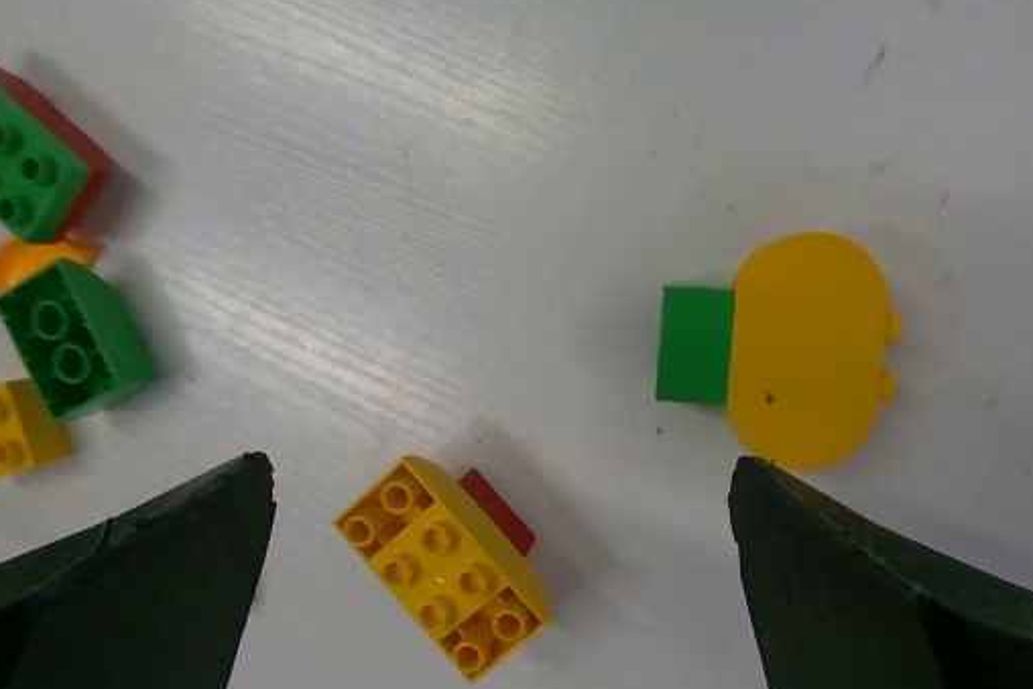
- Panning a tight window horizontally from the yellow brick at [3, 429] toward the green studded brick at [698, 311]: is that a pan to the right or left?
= right
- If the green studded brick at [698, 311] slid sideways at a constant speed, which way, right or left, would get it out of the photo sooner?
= right
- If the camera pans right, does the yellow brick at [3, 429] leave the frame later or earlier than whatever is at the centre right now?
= earlier
